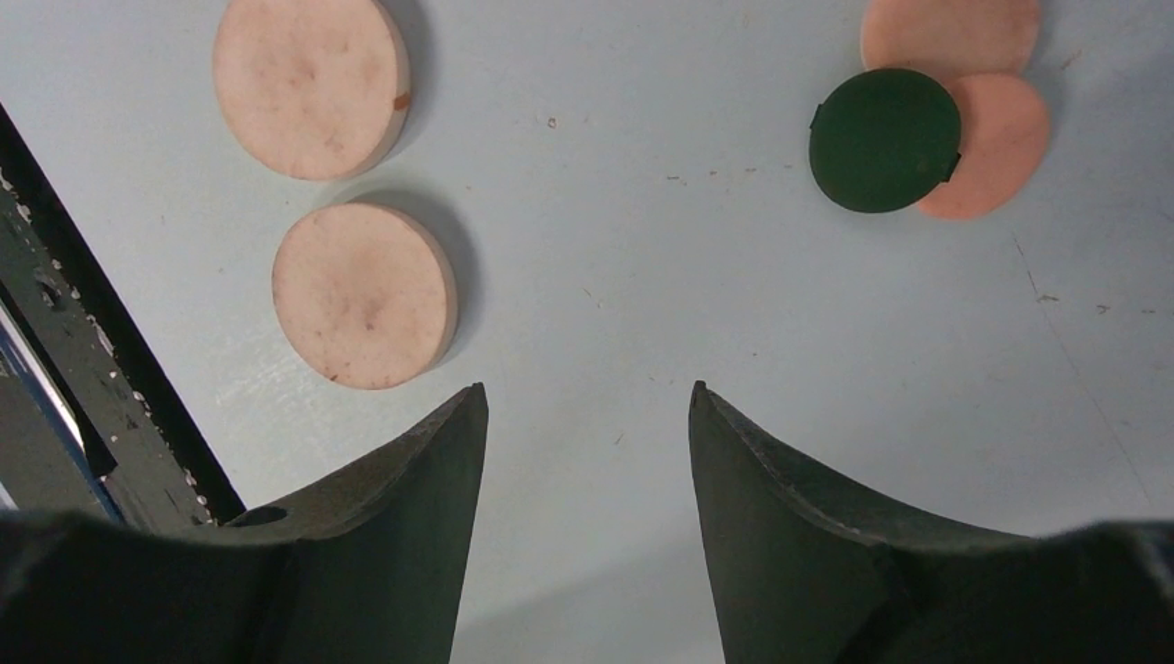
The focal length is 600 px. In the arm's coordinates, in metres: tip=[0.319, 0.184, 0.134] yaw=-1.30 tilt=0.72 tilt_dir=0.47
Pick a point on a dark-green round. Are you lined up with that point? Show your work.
Dark-green round: pixel (886, 125)
Where the gripper would land if it went straight down: (633, 319)
Error right in the image ≈ 0.094 m
Error up in the image ≈ 0.078 m
Image right, in the arm's axes = (cos(yaw), sin(yaw)) = (cos(-1.30), sin(-1.30)) = (0.267, -0.964)
Image up, in the arm's axes = (-sin(yaw), cos(yaw)) = (0.964, 0.267)
Move = error right × image right + error up × image up = 0.094 × (0.267, -0.964) + 0.078 × (0.964, 0.267) = (0.100, -0.070) m
New position = tip + move = (0.319, 0.184) + (0.100, -0.070) = (0.419, 0.114) m
Length of the move = √(0.100² + (-0.070)²) = 0.122 m
Lined up (within 0.02 m)? 0.122 ≥ 0.02, so no
